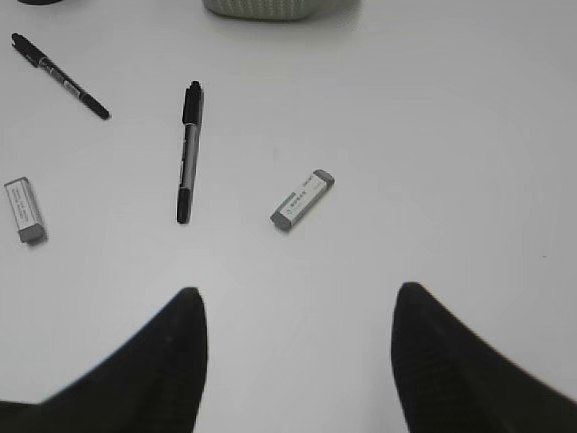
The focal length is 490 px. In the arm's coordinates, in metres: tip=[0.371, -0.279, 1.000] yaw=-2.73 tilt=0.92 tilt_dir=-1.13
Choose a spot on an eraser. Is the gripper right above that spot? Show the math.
Eraser: pixel (312, 189)
Going straight down, the gripper lands at: (312, 424)
Gap right in the picture ~ 0.005 m
Gap up in the picture ~ 0.168 m
Picture right, in the arm's axes = (cos(yaw), sin(yaw)) = (cos(-2.73), sin(-2.73)) = (-0.916, -0.400)
Picture up, in the arm's axes = (-sin(yaw), cos(yaw)) = (0.400, -0.916)
Move = gap right * picture right + gap up * picture up = 0.005 * (-0.916, -0.400) + 0.168 * (0.400, -0.916) = (0.063, -0.156) m
Goal = tip + move = (0.371, -0.279) + (0.063, -0.156) = (0.434, -0.435) m
Distance to move = sqrt(0.063**2 + (-0.156)**2) = 0.168 m
Lined up (within 0.02 m)? 0.168 >= 0.02, so no
